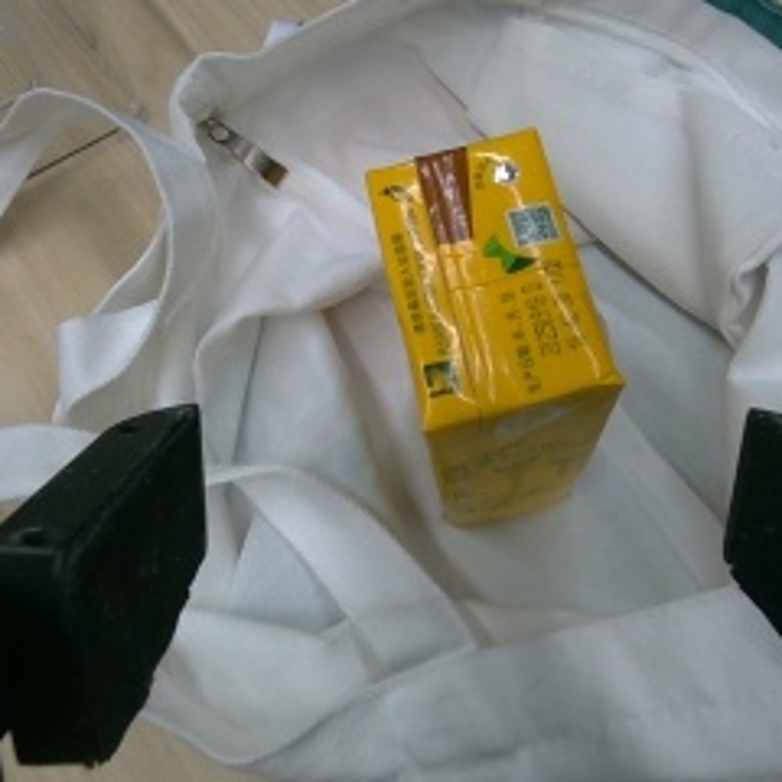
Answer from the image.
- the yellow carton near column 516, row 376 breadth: 3.7 centimetres
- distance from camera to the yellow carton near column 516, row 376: 13.8 centimetres
